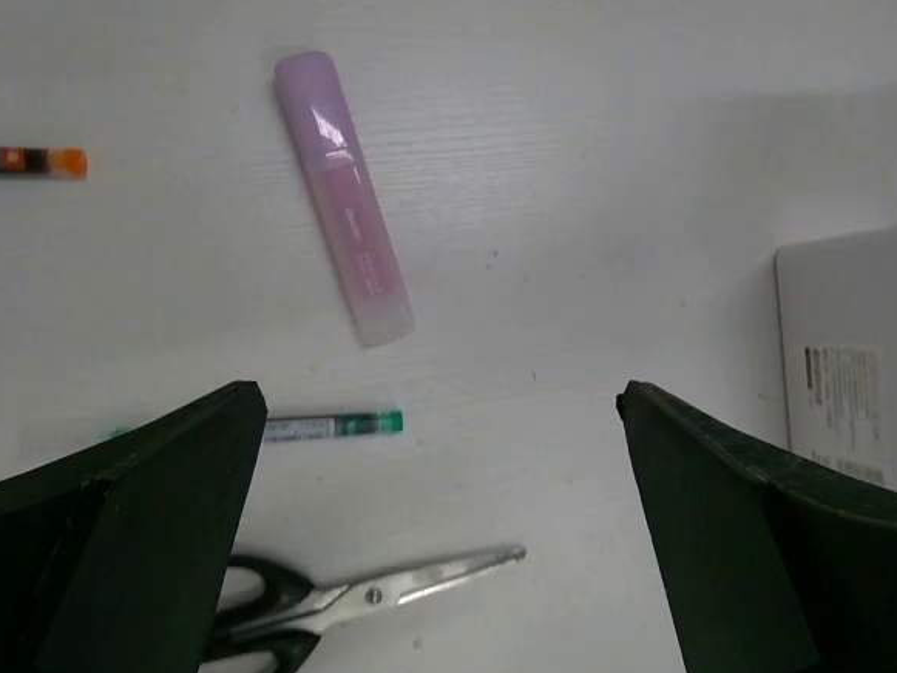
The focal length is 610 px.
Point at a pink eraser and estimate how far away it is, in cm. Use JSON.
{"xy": [318, 118], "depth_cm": 24.0}
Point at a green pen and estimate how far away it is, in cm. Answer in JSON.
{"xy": [360, 423], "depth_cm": 25.4}
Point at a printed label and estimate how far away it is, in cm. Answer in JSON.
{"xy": [843, 403], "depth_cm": 28.5}
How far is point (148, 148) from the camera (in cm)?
23.3
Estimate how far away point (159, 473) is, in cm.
10.0
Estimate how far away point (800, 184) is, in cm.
32.0
